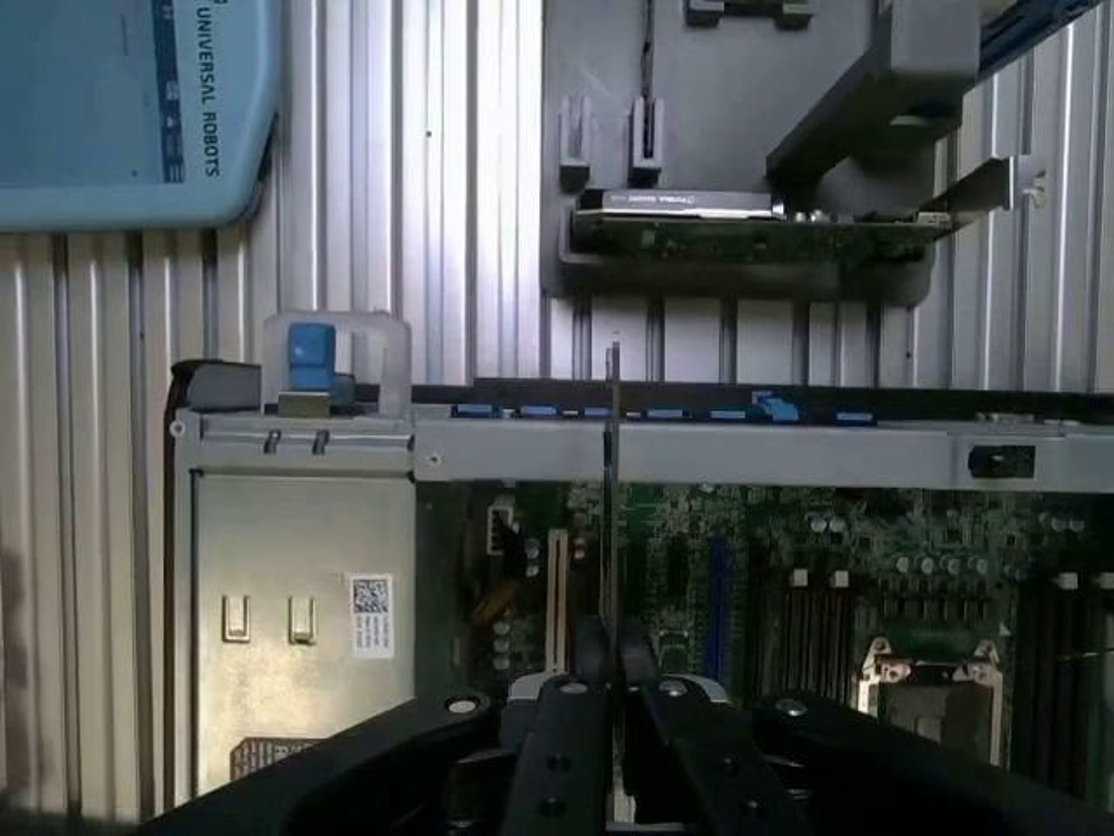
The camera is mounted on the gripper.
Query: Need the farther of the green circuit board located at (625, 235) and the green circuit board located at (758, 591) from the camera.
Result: The green circuit board located at (758, 591)
